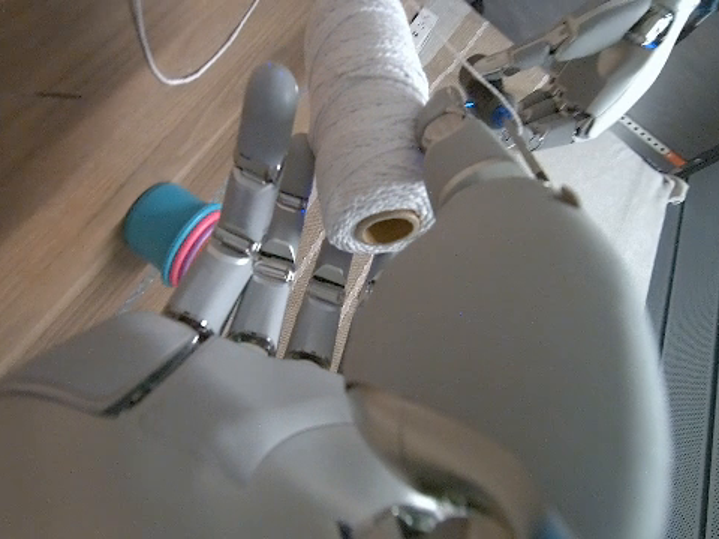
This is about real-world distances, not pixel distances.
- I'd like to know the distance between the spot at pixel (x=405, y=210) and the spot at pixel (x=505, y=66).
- Roughly 0.254 metres.
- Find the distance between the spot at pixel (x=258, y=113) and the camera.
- Roughly 0.103 metres.
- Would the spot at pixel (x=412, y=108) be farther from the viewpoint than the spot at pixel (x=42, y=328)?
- Nope.
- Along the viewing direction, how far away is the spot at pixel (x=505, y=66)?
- Roughly 0.300 metres.
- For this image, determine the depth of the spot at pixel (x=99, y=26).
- Roughly 0.137 metres.
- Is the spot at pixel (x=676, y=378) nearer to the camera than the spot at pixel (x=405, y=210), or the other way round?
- The spot at pixel (x=405, y=210).
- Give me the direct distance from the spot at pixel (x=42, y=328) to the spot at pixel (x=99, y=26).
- Roughly 0.178 metres.
